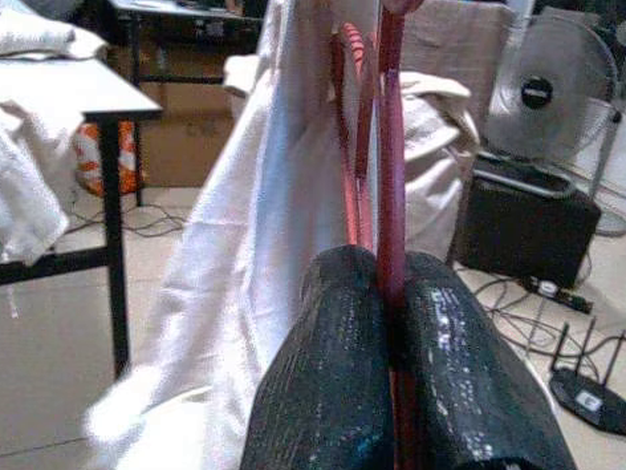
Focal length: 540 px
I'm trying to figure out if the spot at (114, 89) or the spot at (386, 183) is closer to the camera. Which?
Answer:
The spot at (386, 183) is closer to the camera.
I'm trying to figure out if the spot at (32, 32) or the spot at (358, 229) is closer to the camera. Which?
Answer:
The spot at (358, 229) is closer to the camera.
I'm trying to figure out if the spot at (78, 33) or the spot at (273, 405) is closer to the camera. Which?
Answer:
The spot at (273, 405) is closer to the camera.
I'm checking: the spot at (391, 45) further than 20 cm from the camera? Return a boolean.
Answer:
false
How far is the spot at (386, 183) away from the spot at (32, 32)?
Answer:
Looks like 91.0 cm.
